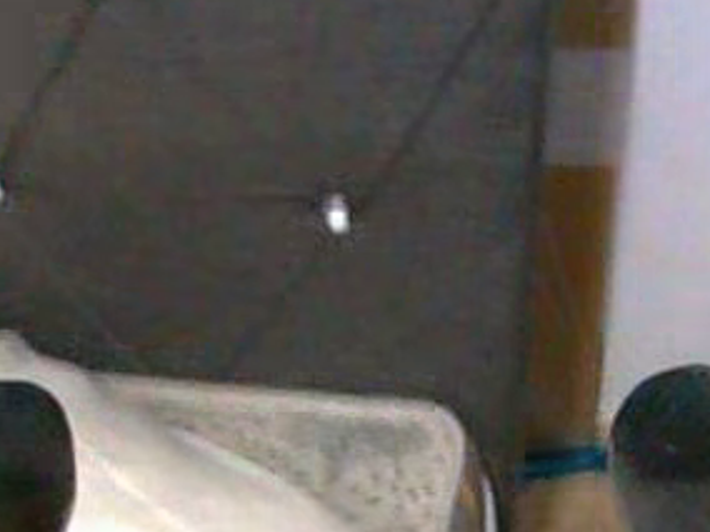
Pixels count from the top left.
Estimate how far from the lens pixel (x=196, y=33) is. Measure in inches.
26.0 in from the camera.
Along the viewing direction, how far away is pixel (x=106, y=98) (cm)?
About 69.4 cm.
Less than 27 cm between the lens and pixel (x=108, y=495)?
no
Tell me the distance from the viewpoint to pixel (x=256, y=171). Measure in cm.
Pixel (x=256, y=171) sits about 69.4 cm away.
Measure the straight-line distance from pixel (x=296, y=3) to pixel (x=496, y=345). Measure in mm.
Straight line: 268 mm.
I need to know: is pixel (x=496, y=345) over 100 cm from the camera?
no
